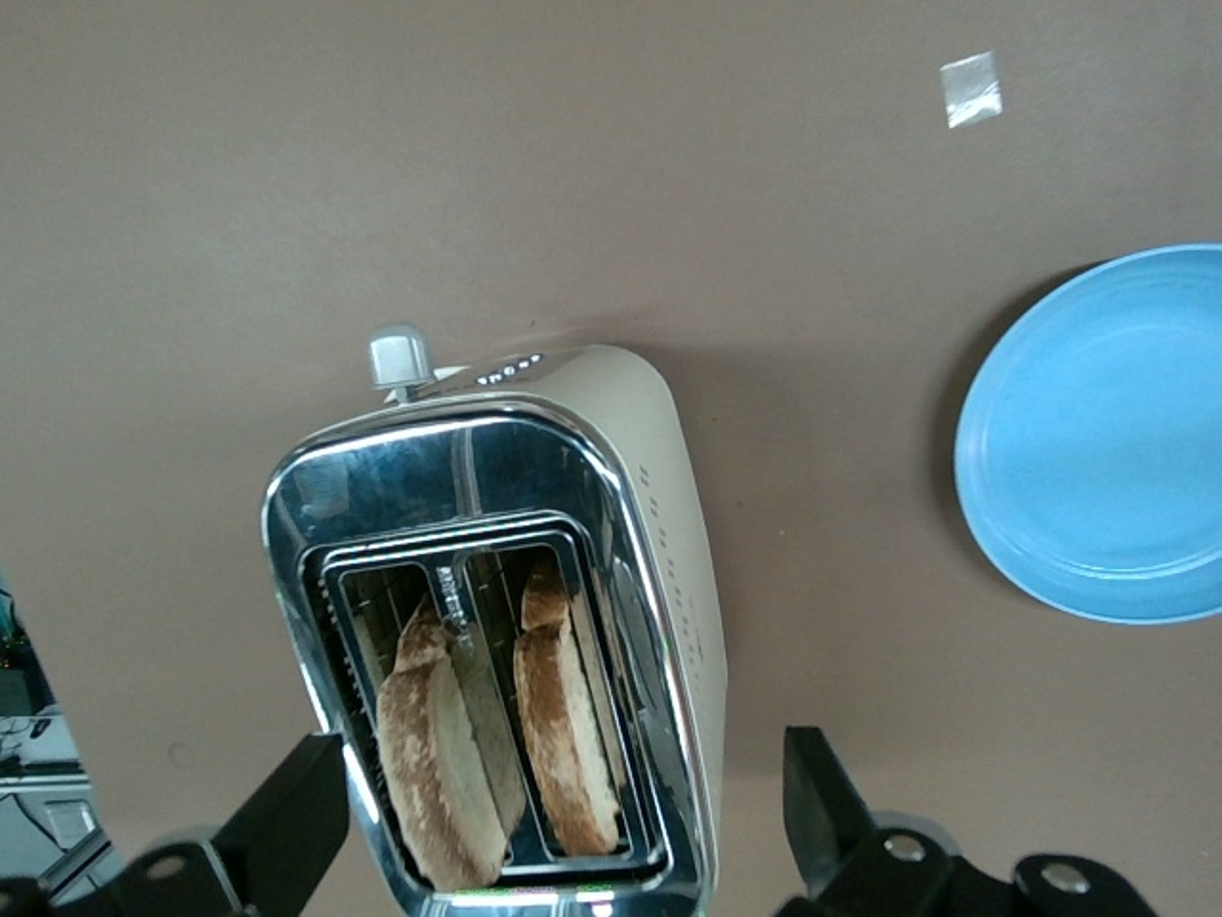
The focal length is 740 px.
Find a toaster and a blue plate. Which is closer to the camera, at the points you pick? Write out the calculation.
Toaster: pixel (493, 467), depth ≈ 26.1 cm
Blue plate: pixel (1089, 444), depth ≈ 39.2 cm
Compare the depths: 26.1 < 39.2
Closer to the camera: toaster
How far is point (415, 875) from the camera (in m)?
0.318
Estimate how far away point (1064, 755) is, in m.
0.452
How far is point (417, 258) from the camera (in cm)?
43.2
